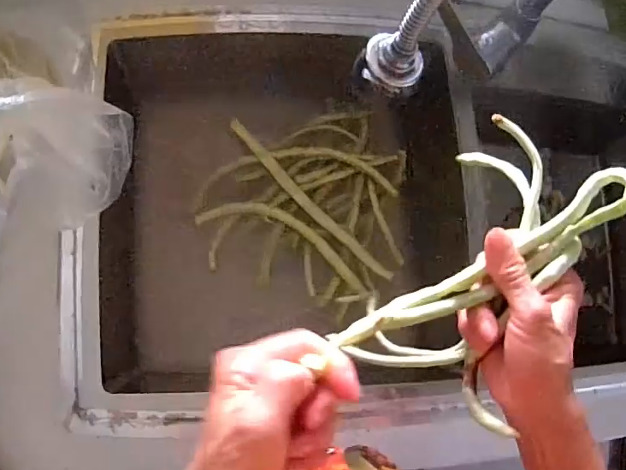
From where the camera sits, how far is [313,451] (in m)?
0.260

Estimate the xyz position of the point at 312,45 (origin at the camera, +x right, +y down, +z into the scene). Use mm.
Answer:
(4, -253, 675)

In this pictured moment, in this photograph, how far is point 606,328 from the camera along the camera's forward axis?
0.690 meters

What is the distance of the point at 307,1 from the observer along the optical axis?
0.553 meters

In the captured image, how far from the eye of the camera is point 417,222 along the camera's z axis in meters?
0.667

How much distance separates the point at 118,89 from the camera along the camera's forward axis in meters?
0.613

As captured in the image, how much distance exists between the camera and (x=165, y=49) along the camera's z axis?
0.621 meters

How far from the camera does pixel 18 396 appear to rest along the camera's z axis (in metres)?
0.438

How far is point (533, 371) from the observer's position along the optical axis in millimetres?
280

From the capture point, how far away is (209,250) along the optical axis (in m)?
0.625
